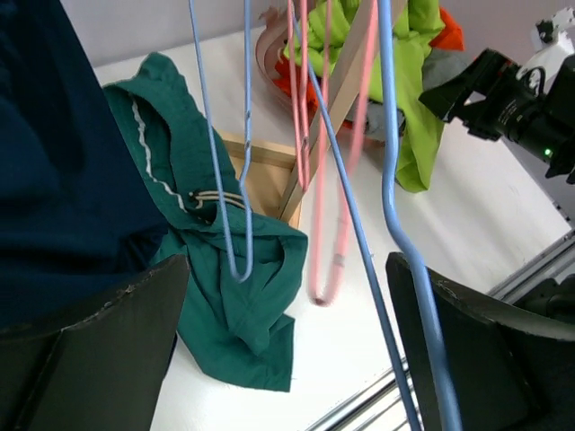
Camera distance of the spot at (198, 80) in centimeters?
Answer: 67.8 cm
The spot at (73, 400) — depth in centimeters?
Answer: 7.1 cm
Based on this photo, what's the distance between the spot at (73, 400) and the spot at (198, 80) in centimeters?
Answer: 69.2 cm
